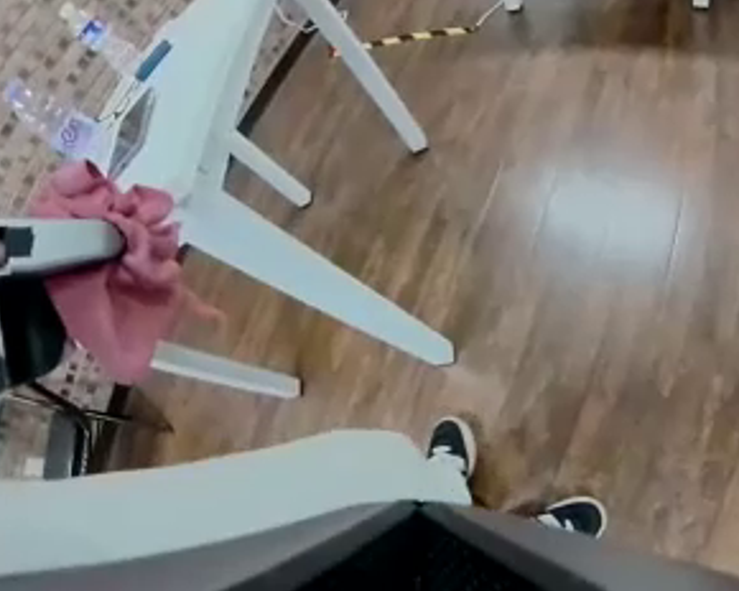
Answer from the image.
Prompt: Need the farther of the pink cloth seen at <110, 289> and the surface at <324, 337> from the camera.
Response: Of the pink cloth seen at <110, 289> and the surface at <324, 337>, the camera is farther from the surface at <324, 337>.

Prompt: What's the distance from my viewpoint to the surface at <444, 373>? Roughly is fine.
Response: In camera coordinates, the surface at <444, 373> has a depth of 90 cm.

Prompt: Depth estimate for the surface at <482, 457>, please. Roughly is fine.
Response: The depth at the surface at <482, 457> is 79 cm.

